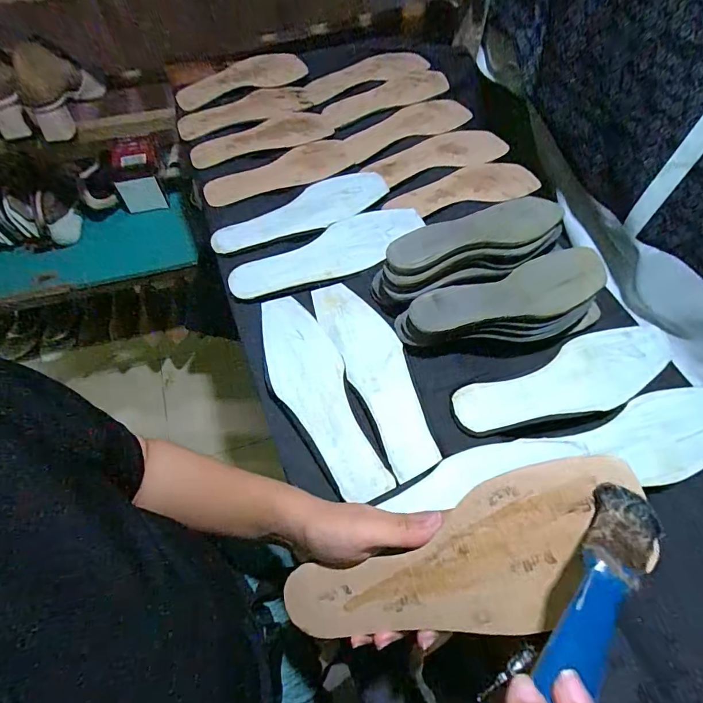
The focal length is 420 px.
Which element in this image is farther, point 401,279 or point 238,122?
point 238,122

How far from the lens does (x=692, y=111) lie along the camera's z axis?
54.5cm

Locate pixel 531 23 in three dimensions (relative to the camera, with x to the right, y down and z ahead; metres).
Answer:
(0.318, -0.580, 0.738)

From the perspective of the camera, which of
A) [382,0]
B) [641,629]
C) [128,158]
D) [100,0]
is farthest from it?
[128,158]

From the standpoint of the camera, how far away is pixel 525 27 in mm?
753

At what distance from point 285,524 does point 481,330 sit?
301mm

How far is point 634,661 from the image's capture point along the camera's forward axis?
36.4 centimetres

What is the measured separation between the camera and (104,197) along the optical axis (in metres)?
1.000

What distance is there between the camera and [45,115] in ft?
2.376

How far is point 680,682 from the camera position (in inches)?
14.16

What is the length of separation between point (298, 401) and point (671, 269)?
0.613 meters

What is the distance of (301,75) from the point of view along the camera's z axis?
80.2 cm

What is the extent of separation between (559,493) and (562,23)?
0.781 m

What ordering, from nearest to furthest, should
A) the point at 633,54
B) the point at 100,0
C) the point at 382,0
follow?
the point at 633,54 → the point at 100,0 → the point at 382,0

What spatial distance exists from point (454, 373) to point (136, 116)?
0.757 m

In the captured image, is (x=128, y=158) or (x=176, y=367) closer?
(x=128, y=158)

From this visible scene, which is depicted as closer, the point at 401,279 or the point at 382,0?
the point at 401,279

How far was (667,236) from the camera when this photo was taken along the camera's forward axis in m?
0.626

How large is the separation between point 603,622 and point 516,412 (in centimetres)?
30.7

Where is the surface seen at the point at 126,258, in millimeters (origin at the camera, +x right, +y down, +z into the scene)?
(-555, -230, 1031)

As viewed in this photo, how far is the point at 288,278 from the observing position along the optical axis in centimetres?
54.8

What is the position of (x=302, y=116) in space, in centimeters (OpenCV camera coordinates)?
(-8.7, -41.5, 73.6)

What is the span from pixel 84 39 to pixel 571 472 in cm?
105.9
